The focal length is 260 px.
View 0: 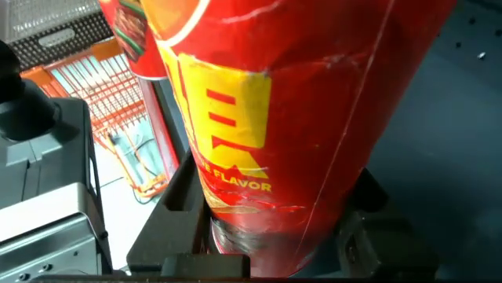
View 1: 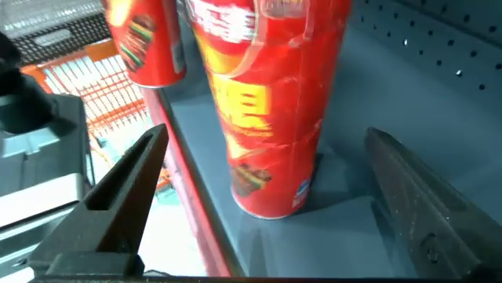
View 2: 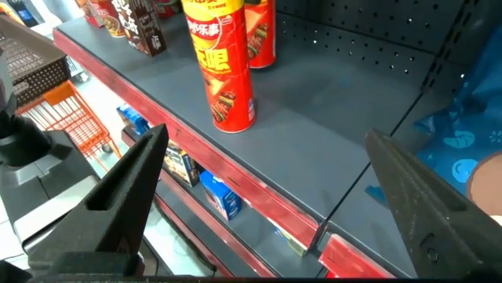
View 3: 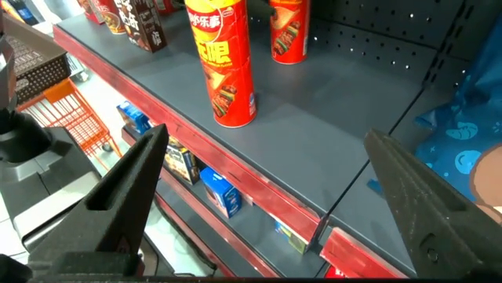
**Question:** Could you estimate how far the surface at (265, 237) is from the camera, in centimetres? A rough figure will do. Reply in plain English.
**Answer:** That's 65cm.

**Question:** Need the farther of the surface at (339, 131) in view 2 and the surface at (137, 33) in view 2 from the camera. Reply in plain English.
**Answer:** The surface at (137, 33) in view 2, it's more distant.

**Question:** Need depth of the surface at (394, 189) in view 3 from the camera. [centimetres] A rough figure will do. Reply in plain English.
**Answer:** 10cm.

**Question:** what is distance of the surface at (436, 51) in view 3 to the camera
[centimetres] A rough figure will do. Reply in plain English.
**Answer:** Approximately 38cm.

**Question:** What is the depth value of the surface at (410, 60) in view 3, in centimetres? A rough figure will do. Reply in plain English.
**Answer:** It's 41cm away.

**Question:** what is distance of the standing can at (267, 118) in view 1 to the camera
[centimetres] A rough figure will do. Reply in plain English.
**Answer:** That's 12cm.

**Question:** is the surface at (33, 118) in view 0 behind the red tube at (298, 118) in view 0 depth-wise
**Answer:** Yes

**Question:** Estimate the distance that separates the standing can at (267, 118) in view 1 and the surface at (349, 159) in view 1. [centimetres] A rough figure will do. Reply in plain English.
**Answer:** Approximately 16cm.

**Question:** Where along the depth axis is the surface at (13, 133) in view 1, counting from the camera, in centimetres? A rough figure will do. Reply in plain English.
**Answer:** 42cm from the camera.

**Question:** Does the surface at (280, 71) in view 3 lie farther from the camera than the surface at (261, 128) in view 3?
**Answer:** Yes

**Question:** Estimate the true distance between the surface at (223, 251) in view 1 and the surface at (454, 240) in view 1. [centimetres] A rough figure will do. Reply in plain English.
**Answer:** It comes to 17cm.

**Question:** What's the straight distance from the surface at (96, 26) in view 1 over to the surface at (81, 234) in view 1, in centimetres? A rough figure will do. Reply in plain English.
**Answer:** Around 71cm.

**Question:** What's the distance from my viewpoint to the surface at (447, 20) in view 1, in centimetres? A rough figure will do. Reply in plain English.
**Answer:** Maybe 27cm.

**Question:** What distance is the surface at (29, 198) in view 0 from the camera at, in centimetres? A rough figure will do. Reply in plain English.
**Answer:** 35cm from the camera.

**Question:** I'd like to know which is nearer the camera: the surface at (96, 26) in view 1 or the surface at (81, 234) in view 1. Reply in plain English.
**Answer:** Closer: the surface at (81, 234) in view 1

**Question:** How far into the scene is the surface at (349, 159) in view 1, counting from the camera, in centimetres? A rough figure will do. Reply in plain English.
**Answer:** Roughly 25cm.

